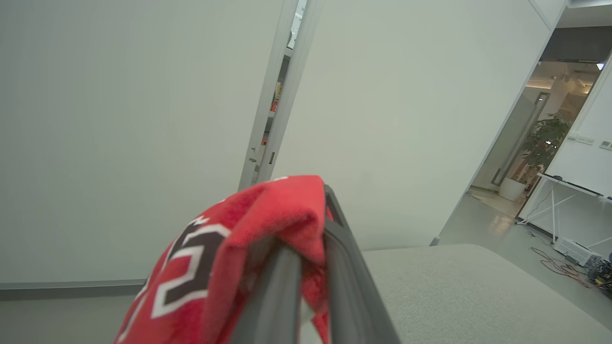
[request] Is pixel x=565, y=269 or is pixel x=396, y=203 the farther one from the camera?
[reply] pixel x=565, y=269
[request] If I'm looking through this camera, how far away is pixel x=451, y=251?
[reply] 72.6 centimetres
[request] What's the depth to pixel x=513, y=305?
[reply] 54.1 centimetres
